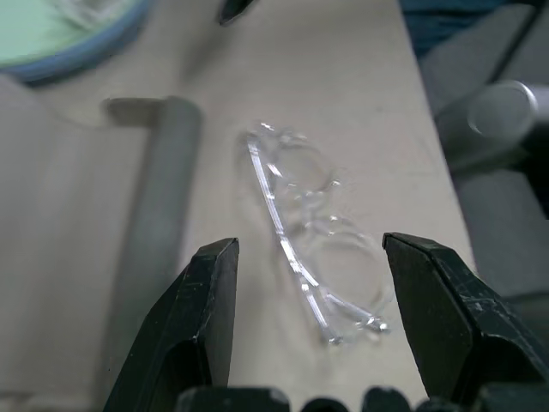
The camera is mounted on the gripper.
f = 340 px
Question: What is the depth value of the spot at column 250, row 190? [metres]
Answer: 0.189 m

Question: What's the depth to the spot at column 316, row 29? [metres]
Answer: 0.234 m

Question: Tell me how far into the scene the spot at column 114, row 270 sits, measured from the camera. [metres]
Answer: 0.167 m

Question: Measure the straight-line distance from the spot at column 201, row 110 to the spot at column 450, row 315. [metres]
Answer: 0.182 m

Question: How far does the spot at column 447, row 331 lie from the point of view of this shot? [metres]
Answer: 0.067 m

